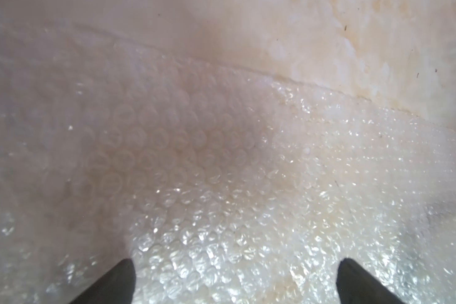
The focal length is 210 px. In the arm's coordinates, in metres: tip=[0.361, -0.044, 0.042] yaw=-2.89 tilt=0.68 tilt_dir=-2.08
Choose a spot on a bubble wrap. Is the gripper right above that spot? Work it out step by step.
Bubble wrap: at (224, 178)
Where the gripper would land: (208, 244)
Gap right in the picture ~ 0.010 m
Gap up in the picture ~ 0.036 m
Picture right, in the arm's axes = (cos(yaw), sin(yaw)) = (cos(-2.89), sin(-2.89)) = (-0.969, -0.249)
Picture up, in the arm's axes = (-sin(yaw), cos(yaw)) = (0.249, -0.969)
Move = gap right * picture right + gap up * picture up = 0.010 * (-0.969, -0.249) + 0.036 * (0.249, -0.969) = (-0.001, -0.037) m
New position = tip + move = (0.361, -0.044) + (-0.001, -0.037) = (0.360, -0.081) m
Length of the move = sqrt((-0.001)**2 + (-0.037)**2) = 0.037 m
Lined up (within 0.02 m)? 0.037 >= 0.02, so no
